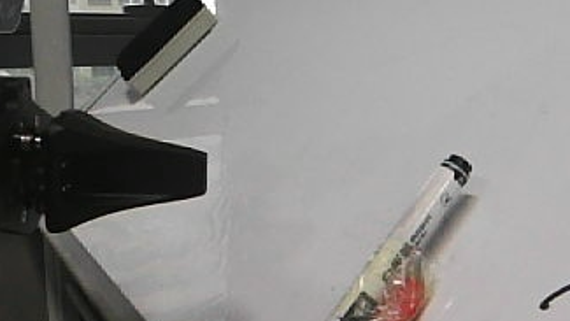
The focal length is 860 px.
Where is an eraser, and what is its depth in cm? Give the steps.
Location: (169, 44)
Edges: (124, 82), (202, 4)
Span in the image = √((202 - 124)² + (82 - 4)²) = 110 px
Real span ≈ 11.1 cm
Depth = focal length · real span / span in the image = 860 · 11.1 / 110 = 86.8 cm
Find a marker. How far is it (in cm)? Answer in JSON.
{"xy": [379, 281], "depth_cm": 39.2}
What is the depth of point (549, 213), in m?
0.381
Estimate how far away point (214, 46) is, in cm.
81.9
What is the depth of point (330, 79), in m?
0.615
